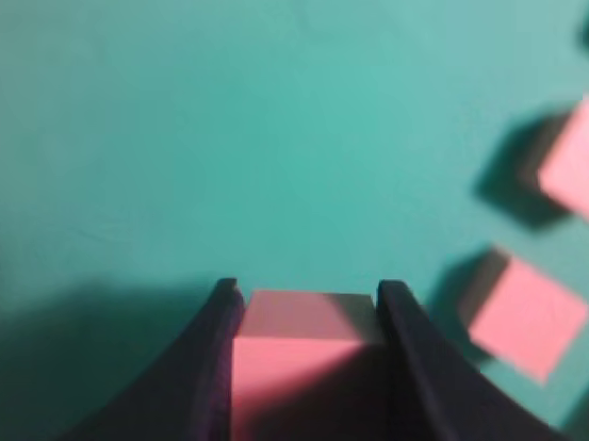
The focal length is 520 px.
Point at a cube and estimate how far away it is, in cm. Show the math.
Location: (519, 315)
Edges: (494, 355), (545, 275)
Size in the image = sqrt((545 - 494)**2 + (355 - 275)**2) = 95 px
Real size ~ 3.3 cm
Depth = focal length * real size / size in the image = 520 * 3.3 / 95 = 18.1 cm
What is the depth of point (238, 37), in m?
0.21
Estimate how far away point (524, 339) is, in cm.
18.5
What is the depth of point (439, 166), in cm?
20.9
